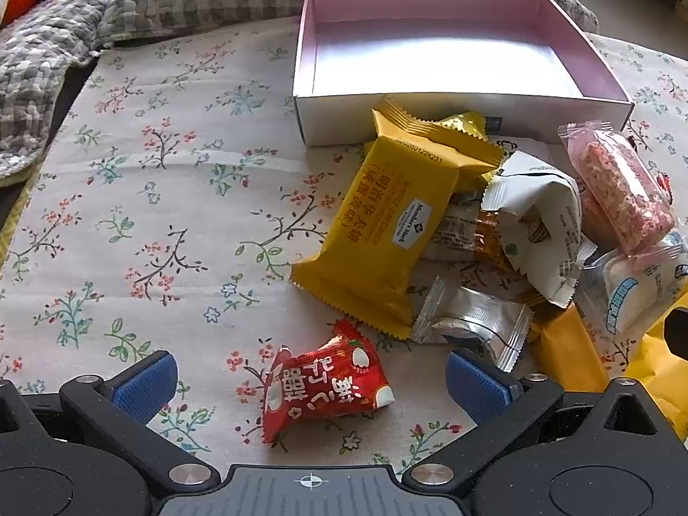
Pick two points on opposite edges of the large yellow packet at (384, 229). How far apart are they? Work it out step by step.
True size ≈ 10.0 cm
Opposite edges: (344, 312), (429, 140)
Size in pixels = sqrt((429 - 344)^2 + (312 - 140)^2) = 192 px
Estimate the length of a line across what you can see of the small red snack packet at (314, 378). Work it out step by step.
True size ≈ 5.9 cm
Opposite edges: (263, 396), (378, 358)
Size in pixels = sqrt((378 - 263)^2 + (396 - 358)^2) = 121 px
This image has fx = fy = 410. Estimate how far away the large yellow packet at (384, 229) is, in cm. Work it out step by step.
Distance from the camera = focal length * true size / size in pixels = 410 * 10.0 / 192 = 21.4 cm
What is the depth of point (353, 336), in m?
0.205
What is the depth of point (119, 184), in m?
0.298
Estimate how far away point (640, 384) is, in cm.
7.5
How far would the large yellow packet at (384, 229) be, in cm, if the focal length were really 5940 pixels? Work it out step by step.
Distance from the camera = focal length * true size / size in pixels = 5940 * 10.0 / 192 = 309.4 cm
